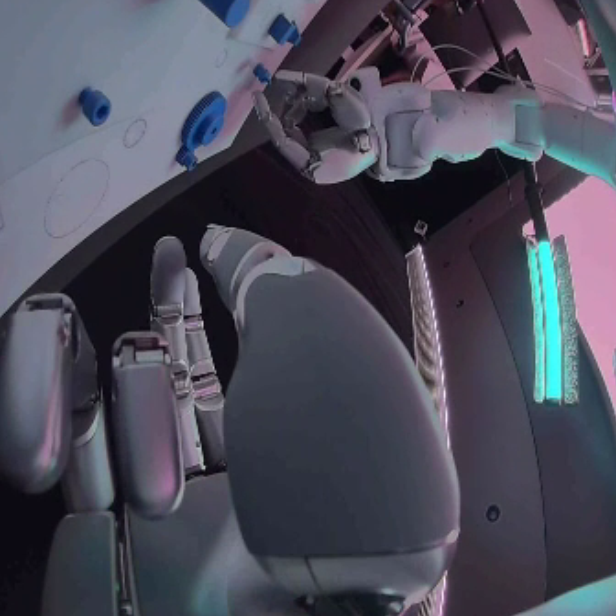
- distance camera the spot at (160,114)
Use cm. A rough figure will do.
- Maybe 16 cm.
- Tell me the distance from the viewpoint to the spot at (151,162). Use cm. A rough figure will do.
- Looks like 19 cm.
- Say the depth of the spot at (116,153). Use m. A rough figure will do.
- Approximately 0.14 m.
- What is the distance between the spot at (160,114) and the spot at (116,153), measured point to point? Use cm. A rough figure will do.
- Somewhere around 5 cm.
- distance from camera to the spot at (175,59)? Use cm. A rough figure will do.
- Maybe 13 cm.
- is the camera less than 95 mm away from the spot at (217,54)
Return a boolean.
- False
